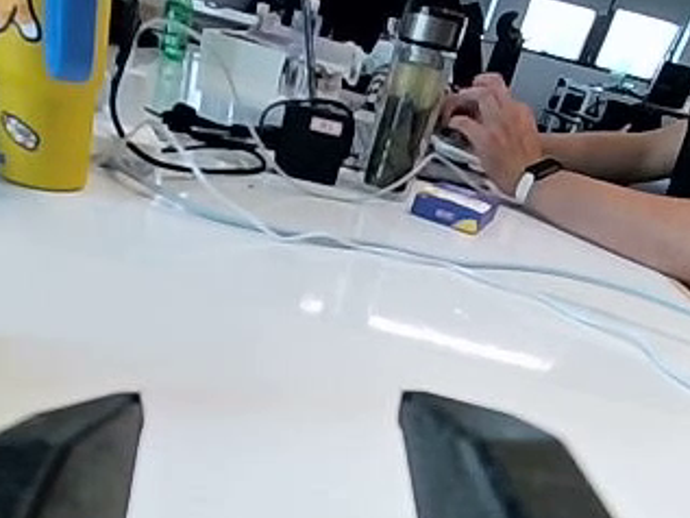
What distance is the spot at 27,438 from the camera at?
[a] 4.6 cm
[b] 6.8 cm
b
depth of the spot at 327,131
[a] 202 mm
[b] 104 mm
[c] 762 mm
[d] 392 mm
c
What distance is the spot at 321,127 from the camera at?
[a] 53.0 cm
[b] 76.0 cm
b
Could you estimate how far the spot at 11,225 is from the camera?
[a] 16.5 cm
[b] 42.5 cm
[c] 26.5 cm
b
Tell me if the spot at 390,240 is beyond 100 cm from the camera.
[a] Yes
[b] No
b
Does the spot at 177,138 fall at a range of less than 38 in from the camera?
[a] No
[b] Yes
b
